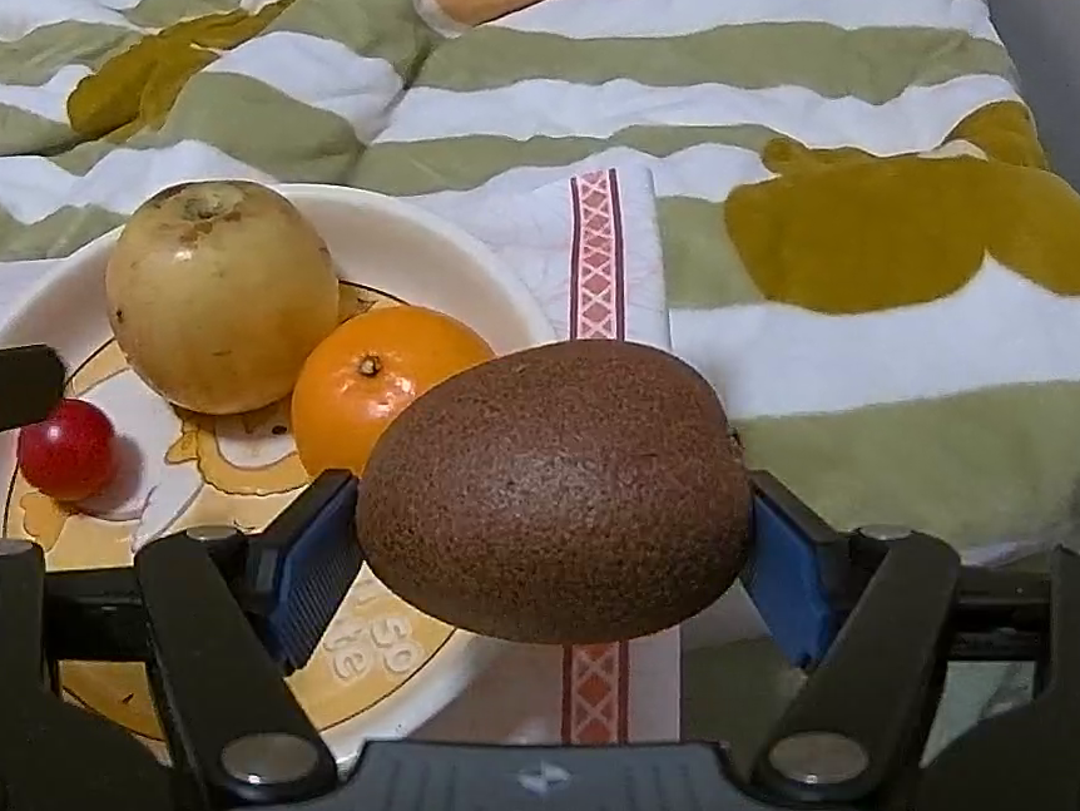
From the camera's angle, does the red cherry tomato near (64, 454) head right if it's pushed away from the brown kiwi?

no

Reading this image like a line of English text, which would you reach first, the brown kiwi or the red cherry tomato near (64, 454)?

the red cherry tomato

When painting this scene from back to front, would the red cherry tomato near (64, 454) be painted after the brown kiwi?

no

